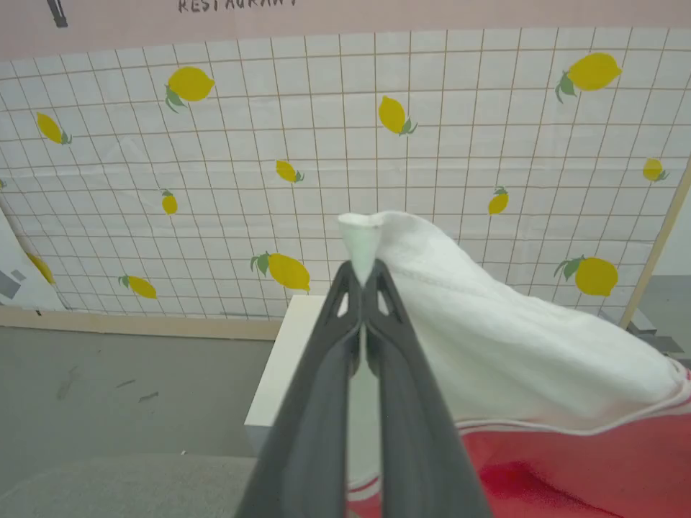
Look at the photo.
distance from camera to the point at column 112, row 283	30.8 in
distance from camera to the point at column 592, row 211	22.9 in
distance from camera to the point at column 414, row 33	18.4 in
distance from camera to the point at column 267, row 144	22.5 in
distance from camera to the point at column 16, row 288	32.6 in
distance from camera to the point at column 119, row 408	28.5 in
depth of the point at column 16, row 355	33.8 in
